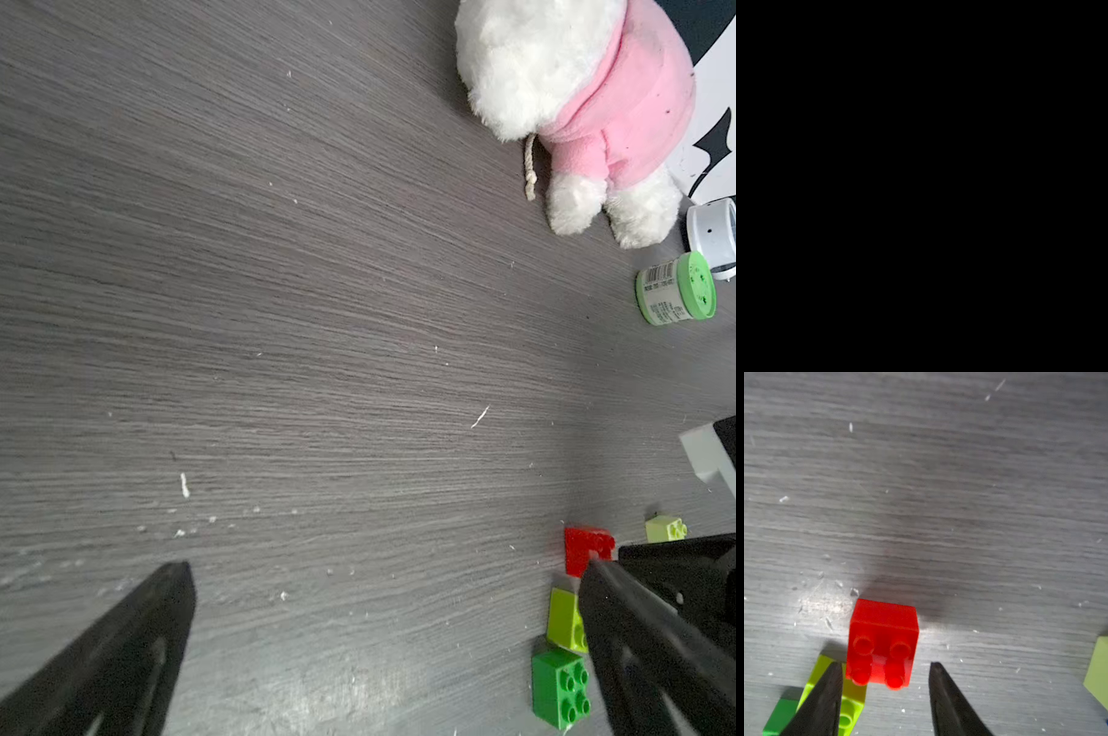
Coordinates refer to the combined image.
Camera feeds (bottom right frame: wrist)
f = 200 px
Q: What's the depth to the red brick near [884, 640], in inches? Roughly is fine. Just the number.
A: 4
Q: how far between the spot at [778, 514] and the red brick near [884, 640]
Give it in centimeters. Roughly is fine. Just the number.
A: 7
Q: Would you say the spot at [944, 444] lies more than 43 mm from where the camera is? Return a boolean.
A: true
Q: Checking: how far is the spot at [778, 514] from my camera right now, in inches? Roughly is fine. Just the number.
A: 3
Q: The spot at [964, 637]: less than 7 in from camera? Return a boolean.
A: true
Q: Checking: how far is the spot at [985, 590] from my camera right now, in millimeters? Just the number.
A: 112
